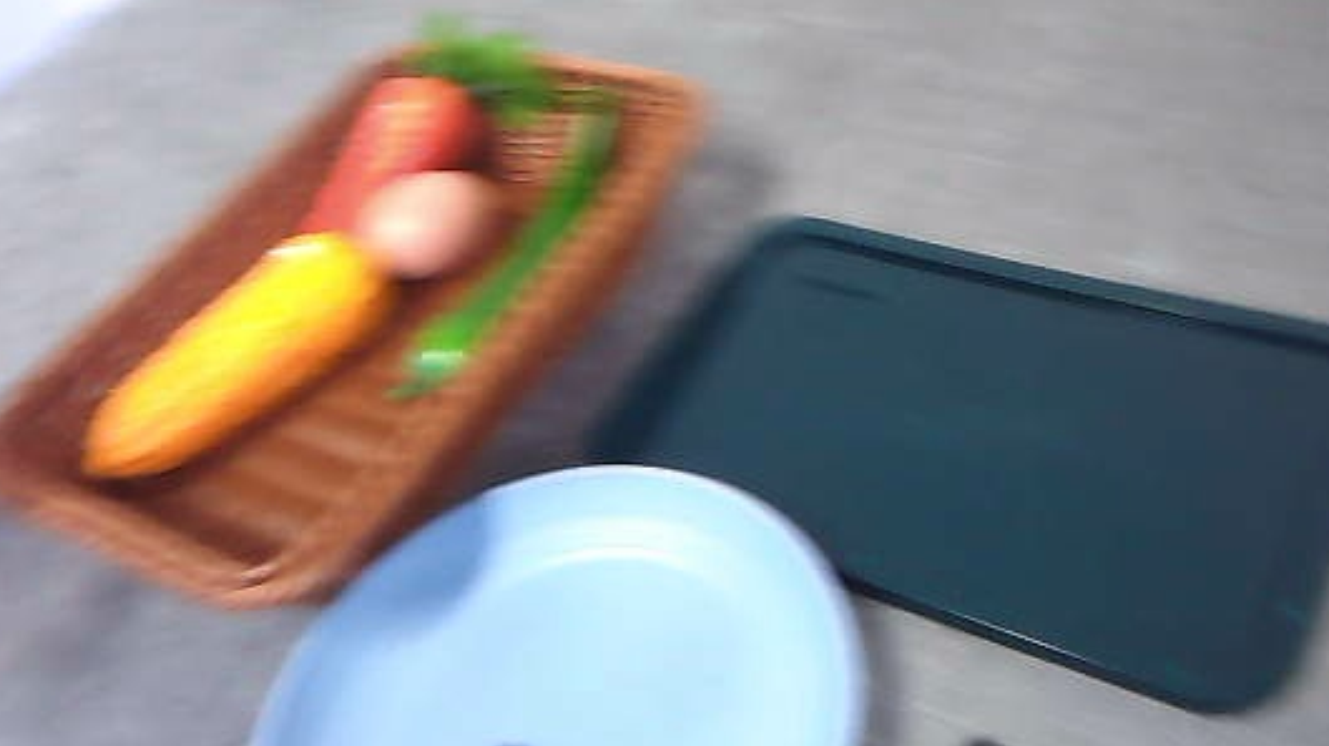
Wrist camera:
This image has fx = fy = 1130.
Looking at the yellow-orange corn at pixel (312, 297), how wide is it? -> 4.8 cm
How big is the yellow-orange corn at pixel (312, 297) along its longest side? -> 13.9 cm
